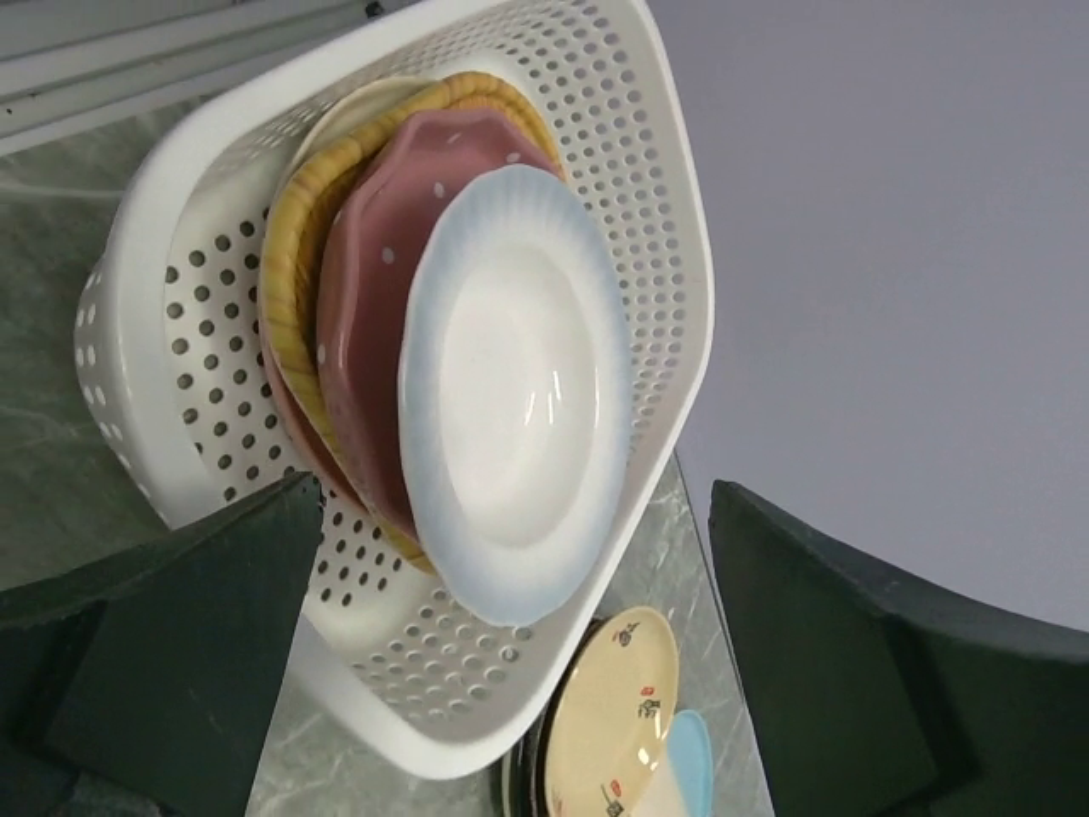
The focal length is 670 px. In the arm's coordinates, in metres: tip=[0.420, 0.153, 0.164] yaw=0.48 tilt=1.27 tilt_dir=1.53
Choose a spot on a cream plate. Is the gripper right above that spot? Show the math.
Cream plate: pixel (618, 698)
Spot straight below the gripper: (157, 481)
Gap right in the image ≈ 0.310 m
Gap up in the image ≈ -0.150 m
Image right, in the arm's axes = (cos(yaw), sin(yaw)) = (cos(0.48), sin(0.48)) = (0.887, 0.462)
Image up, in the arm's axes = (-sin(yaw), cos(yaw)) = (-0.462, 0.887)
Move = gap right × image right + gap up × image up = 0.310 × (0.887, 0.462) + (-0.150) × (-0.462, 0.887) = (0.344, 0.010) m
Target = tip + move = (0.420, 0.153) + (0.344, 0.010) = (0.764, 0.163) m
Distance to move = √(0.344² + 0.010²) = 0.344 m
Lined up (within 0.02 m)? 0.344 ≥ 0.02, so no
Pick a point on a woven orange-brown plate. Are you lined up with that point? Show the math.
Woven orange-brown plate: pixel (308, 205)
Spot straight below the gripper: (157, 481)
Gap right in the image ≈ 0.015 m
Gap up in the image ≈ 0.092 m
Image right, in the arm's axes = (cos(yaw), sin(yaw)) = (cos(0.48), sin(0.48)) = (0.887, 0.462)
Image up, in the arm's axes = (-sin(yaw), cos(yaw)) = (-0.462, 0.887)
Move = gap right × image right + gap up × image up = 0.015 × (0.887, 0.462) + 0.092 × (-0.462, 0.887) = (-0.029, 0.089) m
Target = tip + move = (0.420, 0.153) + (-0.029, 0.089) = (0.391, 0.242) m
Distance to move = √((-0.029)² + 0.089²) = 0.094 m
Lined up (within 0.02 m)? 0.094 ≥ 0.02, so no
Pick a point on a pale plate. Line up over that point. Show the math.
Pale plate: pixel (516, 370)
Spot straight below the gripper: (157, 481)
Gap right in the image ≈ 0.125 m
Gap up in the image ≈ 0.051 m
Image right, in the arm's axes = (cos(yaw), sin(yaw)) = (cos(0.48), sin(0.48)) = (0.887, 0.462)
Image up, in the arm's axes = (-sin(yaw), cos(yaw)) = (-0.462, 0.887)
Move = gap right × image right + gap up × image up = 0.125 × (0.887, 0.462) + 0.051 × (-0.462, 0.887) = (0.087, 0.103) m
Target = tip + move = (0.420, 0.153) + (0.087, 0.103) = (0.507, 0.256) m
Distance to move = √(0.087² + 0.103²) = 0.135 m
Lined up before the move (within 0.02 m)? 0.135 ≥ 0.02, so no
